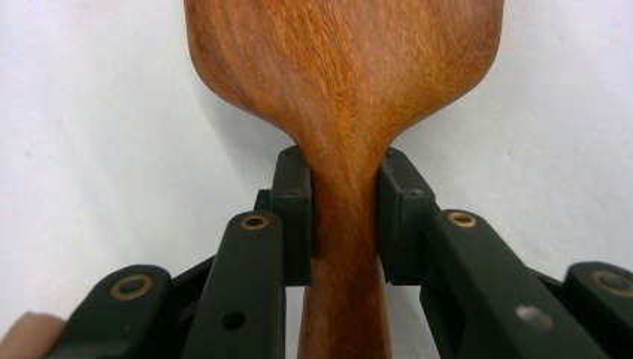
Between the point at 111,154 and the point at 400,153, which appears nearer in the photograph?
the point at 400,153

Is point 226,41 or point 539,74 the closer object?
point 226,41

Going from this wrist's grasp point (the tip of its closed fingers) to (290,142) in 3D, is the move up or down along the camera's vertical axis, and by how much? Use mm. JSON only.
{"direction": "up", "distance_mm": 20}

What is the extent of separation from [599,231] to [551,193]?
20 mm

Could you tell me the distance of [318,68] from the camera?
85 millimetres

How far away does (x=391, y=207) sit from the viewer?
0.08m

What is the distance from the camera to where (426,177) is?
4.60 inches

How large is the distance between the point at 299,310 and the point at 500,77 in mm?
110

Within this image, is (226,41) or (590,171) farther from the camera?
(590,171)

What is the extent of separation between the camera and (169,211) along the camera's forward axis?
0.390 ft

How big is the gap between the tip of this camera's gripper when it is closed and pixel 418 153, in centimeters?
3.3

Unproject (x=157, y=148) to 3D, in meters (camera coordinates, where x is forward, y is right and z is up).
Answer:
(0.122, -0.060, 0.011)

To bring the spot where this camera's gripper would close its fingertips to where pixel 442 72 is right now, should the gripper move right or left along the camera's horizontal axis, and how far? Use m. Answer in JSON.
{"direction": "right", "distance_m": 0.025}

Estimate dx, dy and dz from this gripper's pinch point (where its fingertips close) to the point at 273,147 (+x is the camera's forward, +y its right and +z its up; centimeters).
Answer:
(0.8, -2.4, 1.8)

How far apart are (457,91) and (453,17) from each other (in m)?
0.02

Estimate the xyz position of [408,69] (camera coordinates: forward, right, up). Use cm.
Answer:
(8.6, 2.4, 2.9)

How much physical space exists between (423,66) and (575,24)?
0.08m

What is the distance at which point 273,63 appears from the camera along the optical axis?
0.284 ft

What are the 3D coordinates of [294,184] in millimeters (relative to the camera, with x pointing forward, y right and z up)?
(81, -5, -1)

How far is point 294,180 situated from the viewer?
0.08 meters

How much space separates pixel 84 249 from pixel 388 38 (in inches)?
4.97

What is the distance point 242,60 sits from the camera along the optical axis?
8.8 centimetres

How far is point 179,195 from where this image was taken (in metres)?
0.12

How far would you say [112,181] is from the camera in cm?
12.1

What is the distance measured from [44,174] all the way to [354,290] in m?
0.12
